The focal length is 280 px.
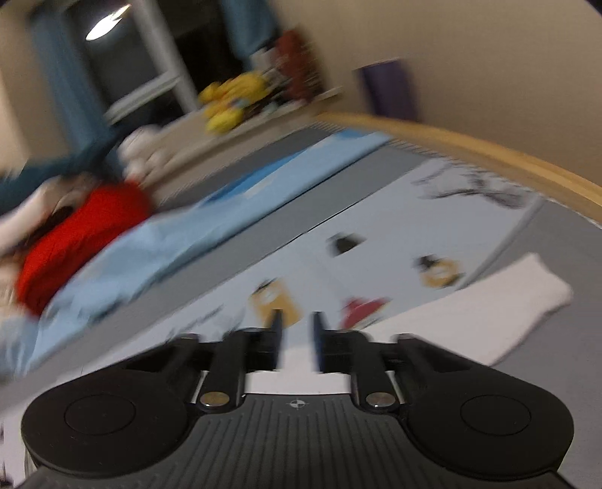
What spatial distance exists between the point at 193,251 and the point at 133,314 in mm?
221

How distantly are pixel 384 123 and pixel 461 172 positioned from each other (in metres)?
0.387

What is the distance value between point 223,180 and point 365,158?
557 mm

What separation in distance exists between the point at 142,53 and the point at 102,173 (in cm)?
139.8

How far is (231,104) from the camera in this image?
3.857 ft

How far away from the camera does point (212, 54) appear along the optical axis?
159.7 centimetres

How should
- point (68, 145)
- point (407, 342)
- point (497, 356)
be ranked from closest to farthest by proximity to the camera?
point (407, 342), point (497, 356), point (68, 145)

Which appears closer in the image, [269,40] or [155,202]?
[155,202]

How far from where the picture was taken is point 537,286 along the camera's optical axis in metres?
0.282

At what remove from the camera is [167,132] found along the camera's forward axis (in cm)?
162.7

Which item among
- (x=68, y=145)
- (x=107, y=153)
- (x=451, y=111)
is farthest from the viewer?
(x=68, y=145)

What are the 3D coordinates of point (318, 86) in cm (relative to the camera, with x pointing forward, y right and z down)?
(116.7, 9.2, -78.1)

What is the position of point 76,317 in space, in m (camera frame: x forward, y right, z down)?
(0.631, -0.662, 0.196)

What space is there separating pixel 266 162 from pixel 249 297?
67.6 cm

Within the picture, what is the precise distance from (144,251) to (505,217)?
31.65 inches

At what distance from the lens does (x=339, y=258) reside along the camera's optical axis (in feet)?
1.595

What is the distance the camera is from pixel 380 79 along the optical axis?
3.190 feet

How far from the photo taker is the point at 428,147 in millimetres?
662

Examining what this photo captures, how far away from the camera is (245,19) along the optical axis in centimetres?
127.4

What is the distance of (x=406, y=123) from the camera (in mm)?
777

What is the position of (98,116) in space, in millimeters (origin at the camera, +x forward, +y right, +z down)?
(1330, -1306, -878)

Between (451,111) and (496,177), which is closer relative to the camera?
(496,177)
